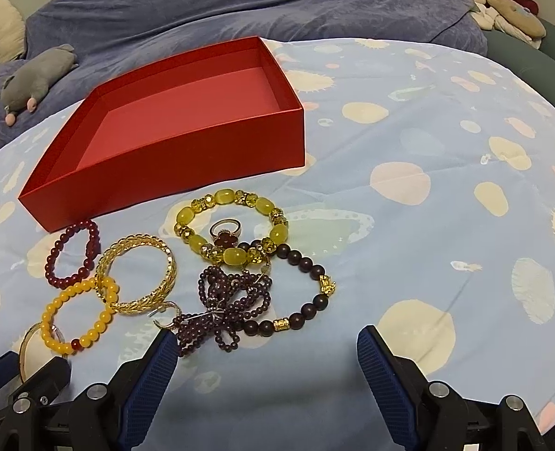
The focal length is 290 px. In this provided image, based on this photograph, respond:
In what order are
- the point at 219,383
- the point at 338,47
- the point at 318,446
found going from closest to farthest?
the point at 318,446
the point at 219,383
the point at 338,47

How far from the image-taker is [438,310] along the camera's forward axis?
0.135 m

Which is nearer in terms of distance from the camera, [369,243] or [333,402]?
[333,402]

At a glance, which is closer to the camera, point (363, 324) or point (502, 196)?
point (363, 324)

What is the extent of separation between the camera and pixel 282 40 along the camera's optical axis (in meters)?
0.780

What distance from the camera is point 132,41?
0.983 meters

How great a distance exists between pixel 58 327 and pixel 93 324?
0.035 m

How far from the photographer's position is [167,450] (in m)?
0.102

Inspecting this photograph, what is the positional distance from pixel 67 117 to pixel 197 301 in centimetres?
49.8

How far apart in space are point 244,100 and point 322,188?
16.2 centimetres

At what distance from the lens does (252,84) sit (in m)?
0.324

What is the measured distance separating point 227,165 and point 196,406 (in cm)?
15.5

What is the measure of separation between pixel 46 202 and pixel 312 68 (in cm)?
34.3

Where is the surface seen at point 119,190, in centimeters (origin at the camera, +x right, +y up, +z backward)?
(-12.0, 2.9, -19.6)

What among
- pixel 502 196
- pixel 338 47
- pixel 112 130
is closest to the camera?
pixel 502 196

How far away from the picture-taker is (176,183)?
0.203 metres

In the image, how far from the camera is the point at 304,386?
0.120 m

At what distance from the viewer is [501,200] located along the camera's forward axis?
178mm

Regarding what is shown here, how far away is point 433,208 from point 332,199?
0.236 feet

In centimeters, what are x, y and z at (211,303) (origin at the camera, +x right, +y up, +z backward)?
(-3.5, -4.1, -14.6)

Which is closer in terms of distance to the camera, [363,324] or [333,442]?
[333,442]

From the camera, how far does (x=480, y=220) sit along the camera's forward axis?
16.9 cm

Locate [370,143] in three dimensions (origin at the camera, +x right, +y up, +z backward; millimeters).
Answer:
(78, 70, -227)
